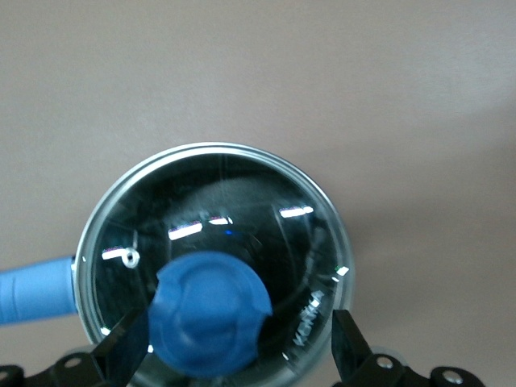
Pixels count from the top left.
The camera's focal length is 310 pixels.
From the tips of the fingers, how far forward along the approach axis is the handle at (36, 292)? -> ~3.0 cm
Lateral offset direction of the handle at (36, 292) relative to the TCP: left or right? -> left
